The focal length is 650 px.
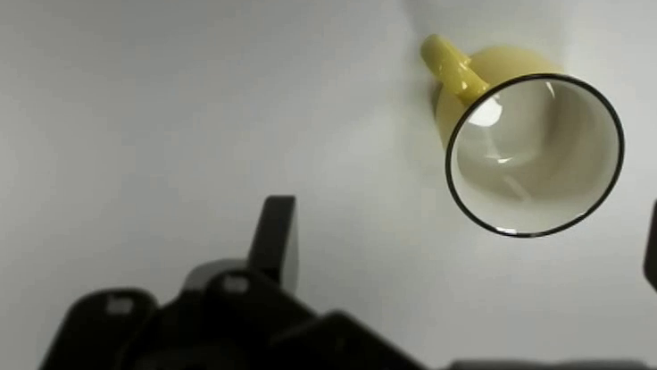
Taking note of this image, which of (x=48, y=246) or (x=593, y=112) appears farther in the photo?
(x=48, y=246)

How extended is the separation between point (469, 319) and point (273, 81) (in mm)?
228

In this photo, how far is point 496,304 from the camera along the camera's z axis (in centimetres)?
47.8

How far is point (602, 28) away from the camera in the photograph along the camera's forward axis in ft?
1.247

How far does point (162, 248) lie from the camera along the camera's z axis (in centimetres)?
46.2

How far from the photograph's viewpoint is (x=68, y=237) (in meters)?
0.457

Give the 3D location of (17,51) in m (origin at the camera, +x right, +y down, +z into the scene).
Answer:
(-0.186, -0.080, 0.395)

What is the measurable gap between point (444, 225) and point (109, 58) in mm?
241

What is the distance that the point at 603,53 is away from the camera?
0.387m

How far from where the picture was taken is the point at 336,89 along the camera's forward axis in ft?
1.323

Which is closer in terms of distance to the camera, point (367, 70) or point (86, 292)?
point (367, 70)

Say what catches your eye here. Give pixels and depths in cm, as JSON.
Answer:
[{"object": "cup", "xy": [528, 160], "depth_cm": 40.4}]

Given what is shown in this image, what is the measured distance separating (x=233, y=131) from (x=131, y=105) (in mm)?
64

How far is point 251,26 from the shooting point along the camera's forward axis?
1.262 ft

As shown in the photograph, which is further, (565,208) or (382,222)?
(382,222)

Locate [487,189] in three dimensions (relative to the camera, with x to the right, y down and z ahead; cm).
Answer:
(9.5, 0.2, 38.9)

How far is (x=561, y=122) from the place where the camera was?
39.0 cm

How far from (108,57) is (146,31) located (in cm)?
3.0
